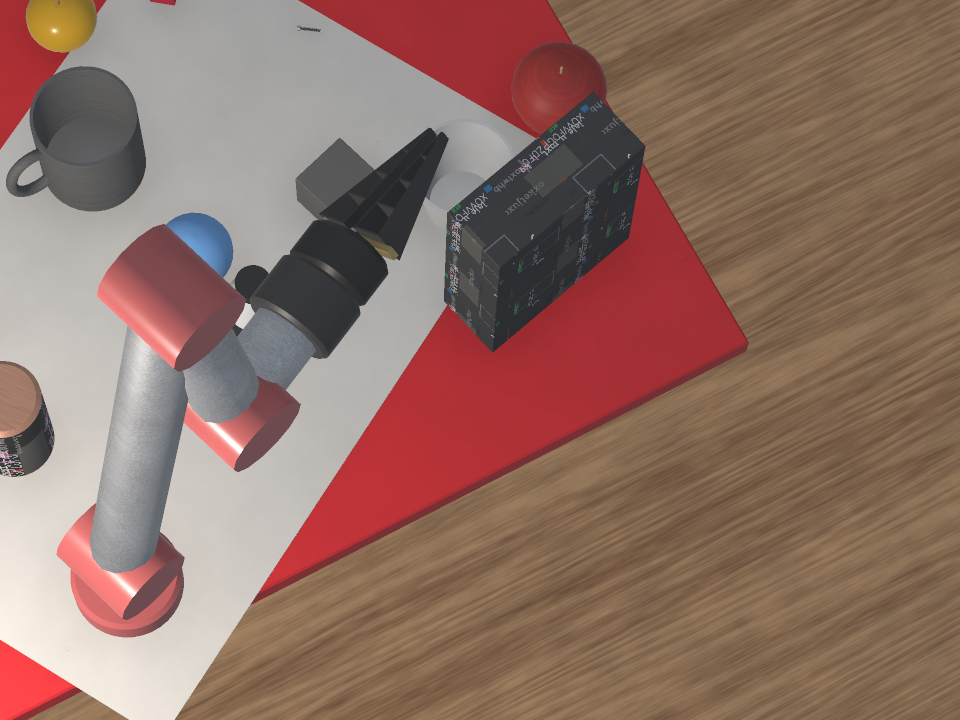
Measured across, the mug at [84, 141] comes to 0.10 metres.
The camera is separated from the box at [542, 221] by 2.82 metres.
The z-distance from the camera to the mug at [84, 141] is 3.07 metres.
